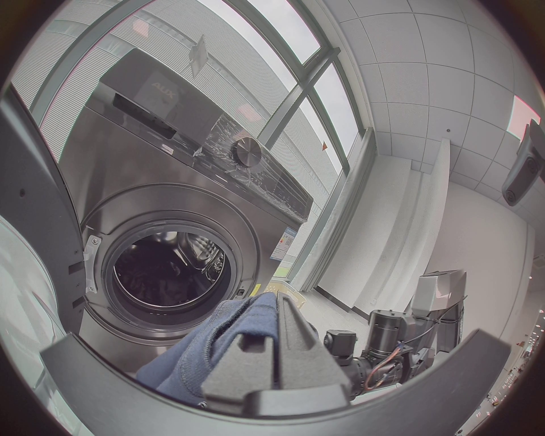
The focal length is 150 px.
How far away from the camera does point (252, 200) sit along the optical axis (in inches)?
12.80

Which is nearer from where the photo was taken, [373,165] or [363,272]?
[363,272]

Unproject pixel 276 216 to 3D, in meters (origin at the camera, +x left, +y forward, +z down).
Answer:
(-0.010, 0.391, -0.003)

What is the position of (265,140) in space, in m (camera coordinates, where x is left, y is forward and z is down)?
(0.054, 1.029, -0.577)

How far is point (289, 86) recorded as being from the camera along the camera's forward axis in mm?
1094

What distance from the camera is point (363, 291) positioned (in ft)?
6.566

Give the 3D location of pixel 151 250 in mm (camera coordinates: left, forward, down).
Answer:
(452, 445, 123)

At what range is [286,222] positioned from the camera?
0.424 m

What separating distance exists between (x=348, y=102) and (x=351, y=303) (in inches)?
121.39

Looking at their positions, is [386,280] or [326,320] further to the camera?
[386,280]

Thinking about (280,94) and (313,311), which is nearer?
(280,94)

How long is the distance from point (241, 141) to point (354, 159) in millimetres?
2407

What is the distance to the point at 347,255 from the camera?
7.454 ft

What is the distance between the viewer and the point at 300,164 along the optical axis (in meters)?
1.500

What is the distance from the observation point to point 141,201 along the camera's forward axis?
0.641 feet

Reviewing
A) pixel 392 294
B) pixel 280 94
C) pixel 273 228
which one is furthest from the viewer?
pixel 392 294

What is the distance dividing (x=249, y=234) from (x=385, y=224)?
2.559 m

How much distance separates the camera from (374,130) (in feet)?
6.391

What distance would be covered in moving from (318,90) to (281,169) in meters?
1.607

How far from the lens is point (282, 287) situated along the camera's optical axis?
1.037 metres

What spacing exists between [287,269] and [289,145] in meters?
1.654

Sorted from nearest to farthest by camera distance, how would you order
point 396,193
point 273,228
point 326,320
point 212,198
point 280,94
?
point 212,198 < point 273,228 < point 280,94 < point 326,320 < point 396,193

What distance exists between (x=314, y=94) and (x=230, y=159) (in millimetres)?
1564
